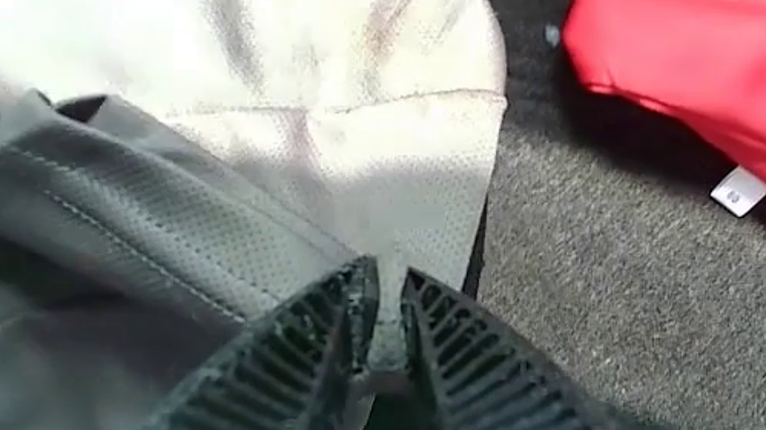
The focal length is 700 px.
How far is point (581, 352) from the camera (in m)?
0.238
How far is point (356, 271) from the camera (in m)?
0.132
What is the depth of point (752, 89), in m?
0.215
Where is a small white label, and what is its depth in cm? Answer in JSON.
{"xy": [737, 191], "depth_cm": 24.7}
